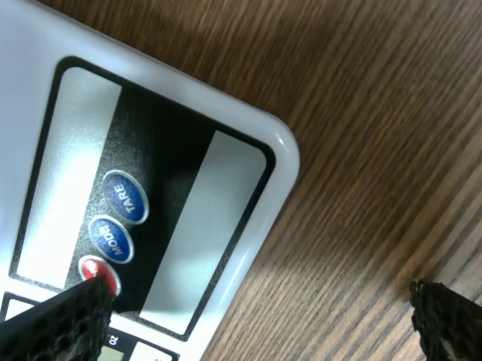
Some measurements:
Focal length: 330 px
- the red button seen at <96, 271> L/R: left
